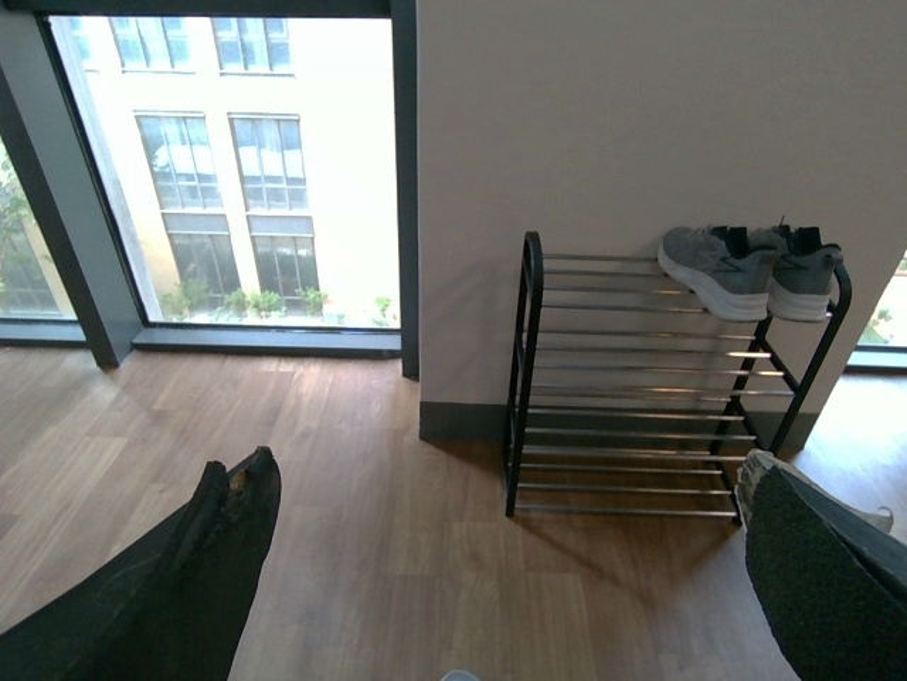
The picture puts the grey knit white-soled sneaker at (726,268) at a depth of 0.802 m.
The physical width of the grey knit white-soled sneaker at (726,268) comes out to 0.162 m.
